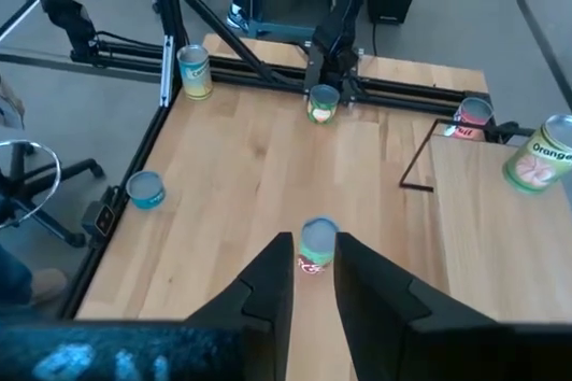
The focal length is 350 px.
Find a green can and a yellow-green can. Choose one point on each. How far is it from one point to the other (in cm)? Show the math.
Green can: at (561, 143), depth ≈ 44.7 cm
Yellow-green can: at (191, 55), depth ≈ 74.1 cm
Difference in the image plane ≈ 59.6 cm
Depth difference = 74.1 - 44.7 = 29.4 cm
Distance = √(difference in the image plane² + depth difference²) = √(59.6² + 29.4²) = 66.5 cm
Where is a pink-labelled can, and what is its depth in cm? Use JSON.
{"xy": [475, 111], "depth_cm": 72.9}
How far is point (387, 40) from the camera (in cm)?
235.7
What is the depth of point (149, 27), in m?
2.303
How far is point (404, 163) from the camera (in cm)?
73.2
